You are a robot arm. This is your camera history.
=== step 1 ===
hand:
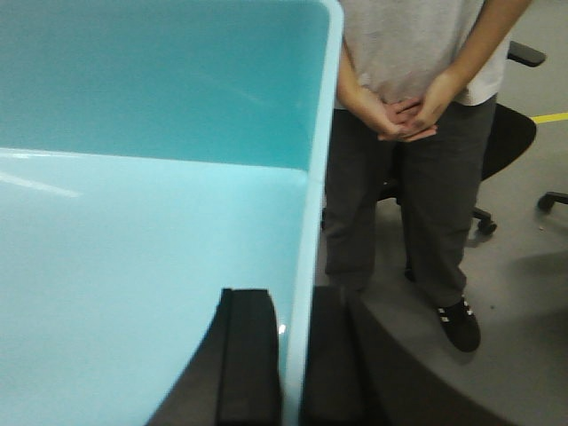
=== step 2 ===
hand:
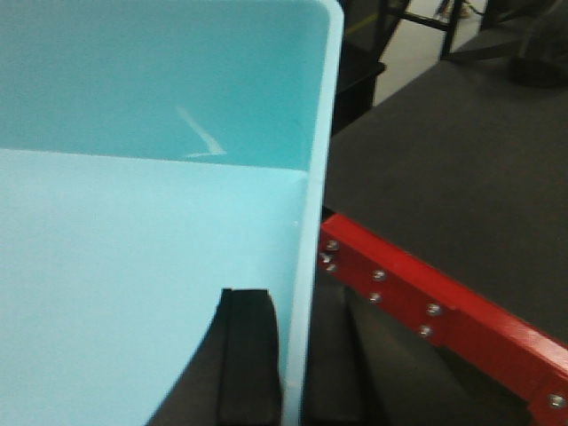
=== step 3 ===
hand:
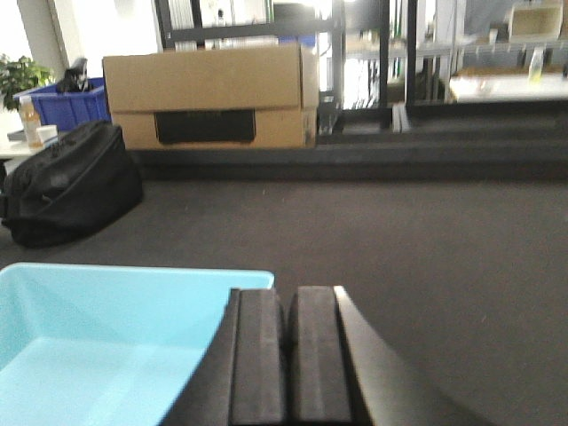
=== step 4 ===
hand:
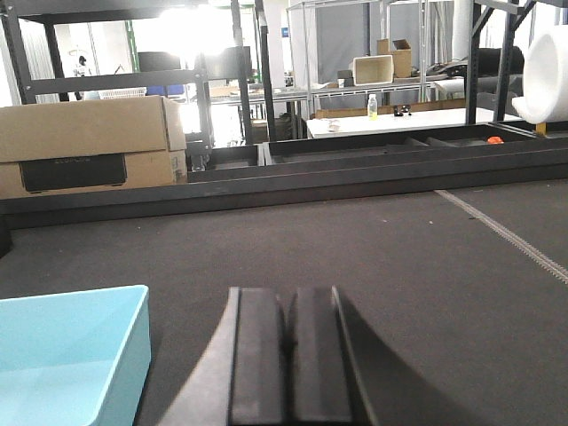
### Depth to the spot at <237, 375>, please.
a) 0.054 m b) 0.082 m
b)

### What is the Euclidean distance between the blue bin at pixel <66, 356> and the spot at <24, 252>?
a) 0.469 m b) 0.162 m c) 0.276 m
a)

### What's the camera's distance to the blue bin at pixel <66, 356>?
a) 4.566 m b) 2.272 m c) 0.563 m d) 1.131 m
c)

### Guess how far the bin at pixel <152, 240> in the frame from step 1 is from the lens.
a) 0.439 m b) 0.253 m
b)

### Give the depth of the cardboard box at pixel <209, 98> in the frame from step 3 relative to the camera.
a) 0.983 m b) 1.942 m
a)

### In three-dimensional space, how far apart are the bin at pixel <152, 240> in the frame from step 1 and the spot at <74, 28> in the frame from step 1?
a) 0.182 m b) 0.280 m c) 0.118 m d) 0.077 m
c)

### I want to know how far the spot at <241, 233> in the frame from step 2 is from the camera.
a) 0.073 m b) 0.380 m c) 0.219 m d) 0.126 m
c)

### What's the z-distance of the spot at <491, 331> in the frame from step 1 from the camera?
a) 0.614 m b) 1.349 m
b)

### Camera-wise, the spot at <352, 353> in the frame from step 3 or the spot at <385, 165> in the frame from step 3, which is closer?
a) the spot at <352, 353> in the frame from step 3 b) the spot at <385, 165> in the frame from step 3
a)

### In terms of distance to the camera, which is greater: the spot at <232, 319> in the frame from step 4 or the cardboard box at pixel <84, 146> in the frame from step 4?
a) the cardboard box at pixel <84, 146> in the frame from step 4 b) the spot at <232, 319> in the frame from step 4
a)

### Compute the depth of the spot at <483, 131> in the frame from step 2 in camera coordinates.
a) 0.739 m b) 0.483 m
a)

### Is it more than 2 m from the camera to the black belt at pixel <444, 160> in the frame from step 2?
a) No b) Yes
a)

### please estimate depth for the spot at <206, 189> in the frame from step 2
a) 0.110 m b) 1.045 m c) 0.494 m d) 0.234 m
d)

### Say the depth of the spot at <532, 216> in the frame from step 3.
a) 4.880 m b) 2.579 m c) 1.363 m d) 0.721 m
d)

